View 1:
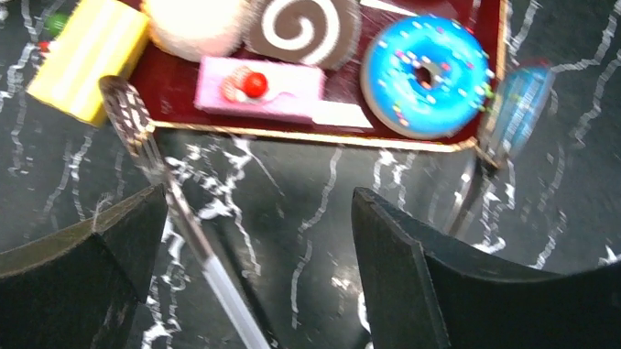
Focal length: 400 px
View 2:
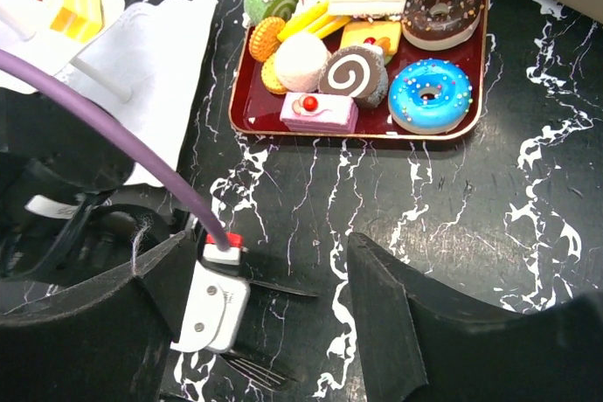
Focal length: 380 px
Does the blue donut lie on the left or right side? right
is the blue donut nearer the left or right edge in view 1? right
